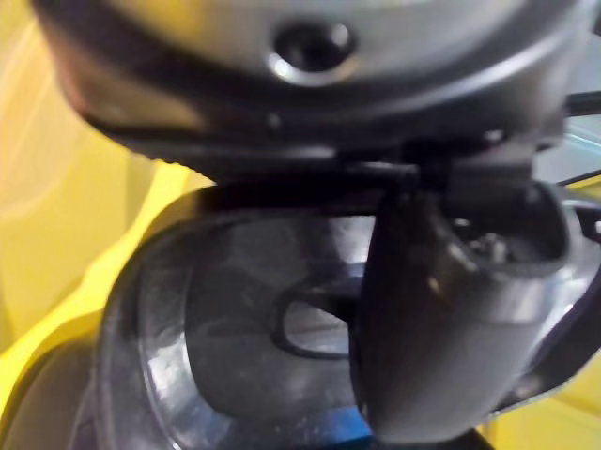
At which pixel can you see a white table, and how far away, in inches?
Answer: The camera can't see the white table from here.
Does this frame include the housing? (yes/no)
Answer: yes
